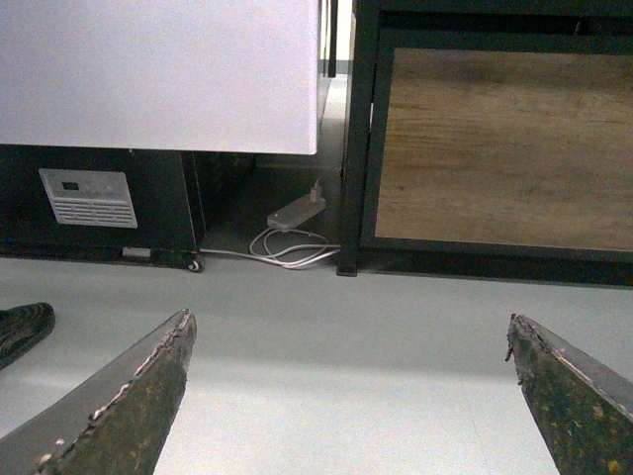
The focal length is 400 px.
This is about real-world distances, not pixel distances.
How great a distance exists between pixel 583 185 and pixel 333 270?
584mm

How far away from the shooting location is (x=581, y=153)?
0.80 m

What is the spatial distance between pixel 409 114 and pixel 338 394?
21.99 inches

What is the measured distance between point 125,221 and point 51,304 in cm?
25.2

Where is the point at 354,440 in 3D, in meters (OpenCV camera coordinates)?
(0.066, 0.339, 0.667)

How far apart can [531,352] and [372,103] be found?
746mm

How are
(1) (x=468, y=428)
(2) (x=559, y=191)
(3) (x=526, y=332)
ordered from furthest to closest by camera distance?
(2) (x=559, y=191) > (1) (x=468, y=428) > (3) (x=526, y=332)

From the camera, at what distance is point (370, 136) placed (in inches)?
31.59

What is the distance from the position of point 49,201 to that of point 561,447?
1120 millimetres

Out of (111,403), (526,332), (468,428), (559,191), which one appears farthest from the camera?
(559,191)

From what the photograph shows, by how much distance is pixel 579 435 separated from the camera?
0.07 m

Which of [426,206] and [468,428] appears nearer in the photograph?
[468,428]

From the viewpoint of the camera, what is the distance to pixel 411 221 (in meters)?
0.91

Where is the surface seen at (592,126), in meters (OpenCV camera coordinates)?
(0.544, -0.226, 0.766)

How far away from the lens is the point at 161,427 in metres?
0.08

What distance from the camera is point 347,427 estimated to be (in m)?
0.69

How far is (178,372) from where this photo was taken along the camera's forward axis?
88 millimetres

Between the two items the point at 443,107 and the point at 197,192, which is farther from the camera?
the point at 197,192

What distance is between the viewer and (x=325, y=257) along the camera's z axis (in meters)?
1.06

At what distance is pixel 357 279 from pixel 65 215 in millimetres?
743

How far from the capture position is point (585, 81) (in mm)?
724

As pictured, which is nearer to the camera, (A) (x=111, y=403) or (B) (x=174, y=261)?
(A) (x=111, y=403)

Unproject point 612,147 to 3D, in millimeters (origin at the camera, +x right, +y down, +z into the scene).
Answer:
(598, -188, 786)
